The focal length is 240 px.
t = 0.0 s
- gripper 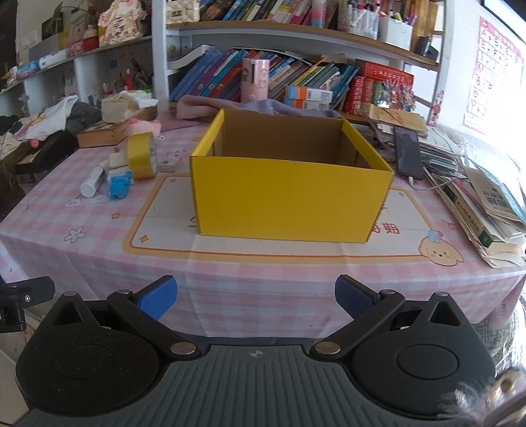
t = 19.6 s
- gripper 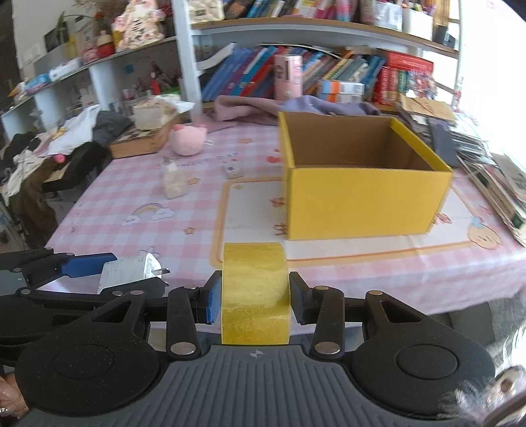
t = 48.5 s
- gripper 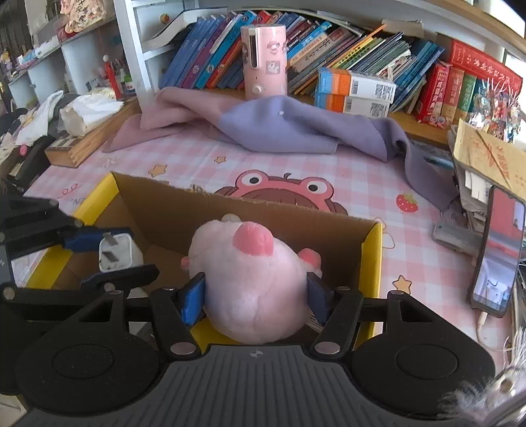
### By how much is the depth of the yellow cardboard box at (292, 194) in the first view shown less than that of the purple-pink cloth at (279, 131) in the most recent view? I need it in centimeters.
8.7 cm

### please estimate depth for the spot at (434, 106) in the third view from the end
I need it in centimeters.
roughly 62.6 cm

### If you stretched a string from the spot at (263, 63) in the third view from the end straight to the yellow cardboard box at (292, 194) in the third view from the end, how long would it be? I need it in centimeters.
roughly 56.0 cm

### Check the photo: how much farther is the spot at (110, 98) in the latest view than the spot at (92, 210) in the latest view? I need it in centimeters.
roughly 23.8 cm

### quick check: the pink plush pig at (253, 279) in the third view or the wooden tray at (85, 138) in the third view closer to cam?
the pink plush pig

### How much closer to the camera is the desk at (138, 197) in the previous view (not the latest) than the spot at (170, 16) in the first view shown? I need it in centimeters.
7.8 cm

